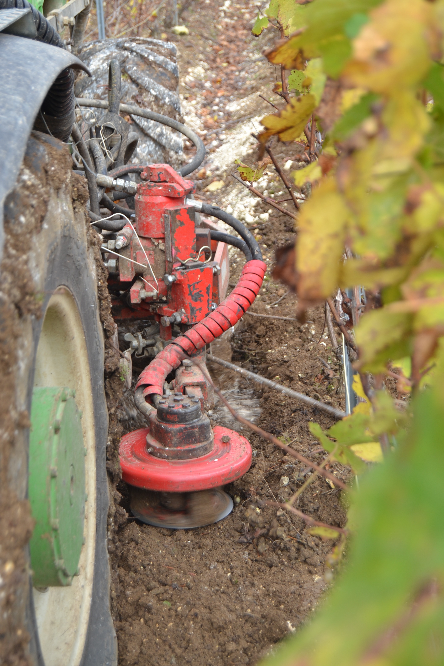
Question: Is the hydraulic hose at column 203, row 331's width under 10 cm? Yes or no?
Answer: Yes.

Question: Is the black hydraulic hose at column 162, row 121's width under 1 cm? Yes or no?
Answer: No.

